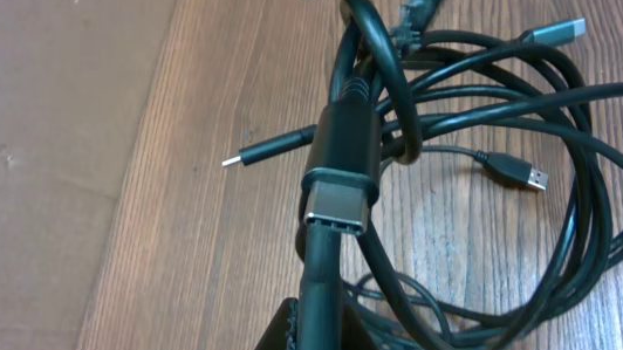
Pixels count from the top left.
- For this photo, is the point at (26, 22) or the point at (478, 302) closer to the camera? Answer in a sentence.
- The nearer to the camera, of the point at (26, 22) and the point at (478, 302), is the point at (478, 302).
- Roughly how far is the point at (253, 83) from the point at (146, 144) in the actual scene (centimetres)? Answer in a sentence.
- The point at (253, 83) and the point at (146, 144) sit about 16 centimetres from each other.
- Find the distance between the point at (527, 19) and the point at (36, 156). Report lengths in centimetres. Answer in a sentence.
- The point at (527, 19) and the point at (36, 156) sit about 46 centimetres from each other.
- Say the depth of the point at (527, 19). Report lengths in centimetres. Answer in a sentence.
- The point at (527, 19) lies at roughly 29 centimetres from the camera.
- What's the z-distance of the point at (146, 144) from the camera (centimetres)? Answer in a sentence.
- In this image, the depth of the point at (146, 144) is roughly 46 centimetres.
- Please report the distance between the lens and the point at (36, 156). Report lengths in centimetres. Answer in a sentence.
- The point at (36, 156) appears at a camera distance of 38 centimetres.
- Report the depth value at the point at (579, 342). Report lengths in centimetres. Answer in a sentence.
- Measured from the camera, the point at (579, 342) is 21 centimetres away.
